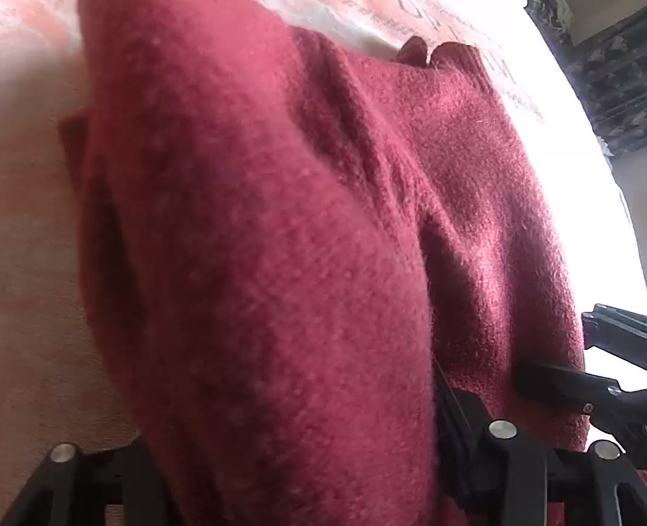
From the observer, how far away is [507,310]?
147mm

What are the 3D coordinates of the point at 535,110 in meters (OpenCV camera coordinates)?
(0.258, -0.188, 0.374)

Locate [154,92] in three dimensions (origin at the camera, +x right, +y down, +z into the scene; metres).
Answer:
(-0.034, -0.034, 0.063)

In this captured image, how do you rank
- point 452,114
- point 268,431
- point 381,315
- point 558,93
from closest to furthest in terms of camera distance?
point 268,431
point 381,315
point 452,114
point 558,93

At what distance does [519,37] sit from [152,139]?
686mm

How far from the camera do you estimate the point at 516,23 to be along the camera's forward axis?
0.544 meters

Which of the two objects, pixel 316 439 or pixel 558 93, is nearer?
pixel 316 439

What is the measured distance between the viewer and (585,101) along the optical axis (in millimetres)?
1821

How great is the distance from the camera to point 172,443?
0.069 meters

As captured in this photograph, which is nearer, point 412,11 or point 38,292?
point 38,292

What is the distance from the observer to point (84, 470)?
62 mm

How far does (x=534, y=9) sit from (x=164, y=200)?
2.257 metres

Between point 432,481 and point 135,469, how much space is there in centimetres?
6.9

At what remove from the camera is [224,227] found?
64 millimetres

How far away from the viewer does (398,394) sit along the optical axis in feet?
0.255

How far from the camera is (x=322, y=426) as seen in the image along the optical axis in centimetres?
6.3

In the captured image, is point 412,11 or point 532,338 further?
point 412,11

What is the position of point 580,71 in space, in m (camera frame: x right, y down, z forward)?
(1.733, -1.303, 1.815)

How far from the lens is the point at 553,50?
1.750 m

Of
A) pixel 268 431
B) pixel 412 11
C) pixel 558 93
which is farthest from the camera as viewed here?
pixel 558 93

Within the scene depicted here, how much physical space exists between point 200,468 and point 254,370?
0.028 metres

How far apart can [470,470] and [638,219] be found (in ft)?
8.054

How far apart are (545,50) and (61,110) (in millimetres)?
924
